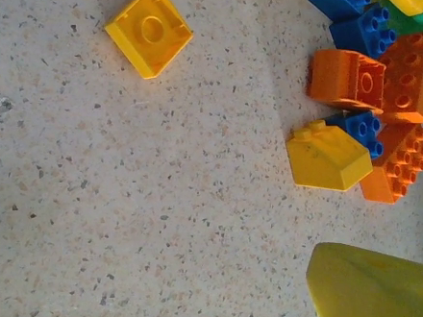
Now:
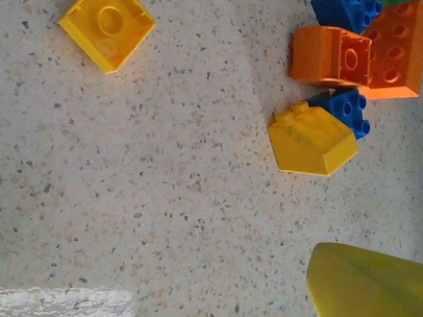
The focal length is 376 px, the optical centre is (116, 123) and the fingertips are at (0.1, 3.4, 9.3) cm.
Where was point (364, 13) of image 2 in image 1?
[380, 41]
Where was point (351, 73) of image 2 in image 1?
[366, 96]
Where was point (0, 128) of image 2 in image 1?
[45, 123]
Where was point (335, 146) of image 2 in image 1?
[352, 163]
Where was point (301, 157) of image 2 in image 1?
[318, 172]
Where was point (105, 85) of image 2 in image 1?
[141, 90]
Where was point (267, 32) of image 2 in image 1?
[289, 52]
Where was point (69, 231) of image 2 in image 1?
[101, 227]
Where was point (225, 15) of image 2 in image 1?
[252, 34]
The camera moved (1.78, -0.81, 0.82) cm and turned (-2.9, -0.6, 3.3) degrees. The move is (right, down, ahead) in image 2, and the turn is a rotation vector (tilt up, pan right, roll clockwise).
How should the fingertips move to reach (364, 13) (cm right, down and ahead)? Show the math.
Same point in image 1: (380, 41)
Lens distortion: small
With the camera's turn undone = (380, 41) rotated by (2.9, 0.6, -3.3) degrees = (384, 5)
Parallax in x = 384 - 364 = 20 px
Pixels from centre = 384 - 116 = 268 px
Depth = (focal length * move right - pixels from centre * move ahead) / parallax = (376 * 1.78 - 268 * 0.82) / 20 = (669.28 - 219.76) / 20 = 449.52 / 20 = 22.5 cm
Right of the camera ≈ 15.1 cm
Down from the camera ≈ -6.6 cm
From the fingertips = (right, down, depth) - fingertips = (15.1, -6.6, 22.5) - (0.1, 3.4, 9.3) = (15.0, -10.0, 13.2) cm
If I closed now, would that point be between the fingertips? no
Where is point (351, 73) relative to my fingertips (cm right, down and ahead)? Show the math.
Same point in image 1: (366, 96)
Lens distortion: small
With the camera's turn undone = (366, 96) rotated by (2.9, 0.6, -3.3) degrees = (371, 62)
Parallax in x = 371 - 351 = 20 px
Pixels from centre = 371 - 116 = 255 px
Depth = (focal length * move right - pixels from centre * move ahead) / parallax = (376 * 1.78 - 255 * 0.82) / 20 = (669.28 - 209.1) / 20 = 460.18 / 20 = 23.0 cm
Right of the camera ≈ 14.6 cm
Down from the camera ≈ -3.1 cm
From the fingertips = (right, down, depth) - fingertips = (14.6, -3.1, 23.0) - (0.1, 3.4, 9.3) = (14.5, -6.5, 13.7) cm
If I closed now, would that point be between the fingertips? no
